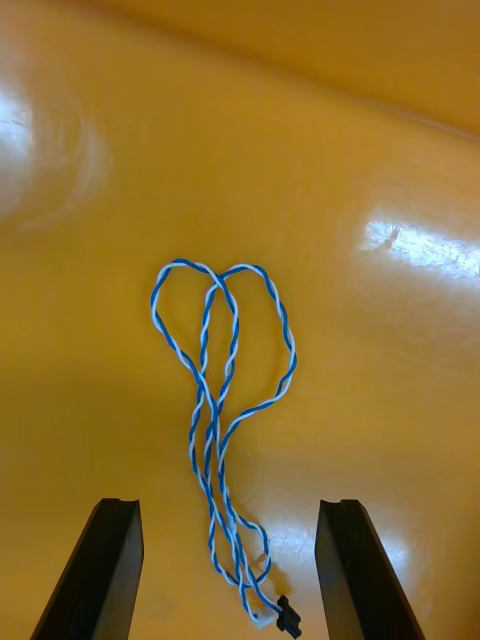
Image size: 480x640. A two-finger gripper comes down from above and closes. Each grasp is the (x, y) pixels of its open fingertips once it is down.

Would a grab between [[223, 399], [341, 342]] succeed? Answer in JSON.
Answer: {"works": false, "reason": "slips"}

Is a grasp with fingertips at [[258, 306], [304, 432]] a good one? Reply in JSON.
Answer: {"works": false, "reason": "slips"}

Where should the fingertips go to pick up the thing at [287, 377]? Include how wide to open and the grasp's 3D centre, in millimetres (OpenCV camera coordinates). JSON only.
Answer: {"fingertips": [[246, 360], [321, 380]], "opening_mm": 27, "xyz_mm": [18, 17, 133]}

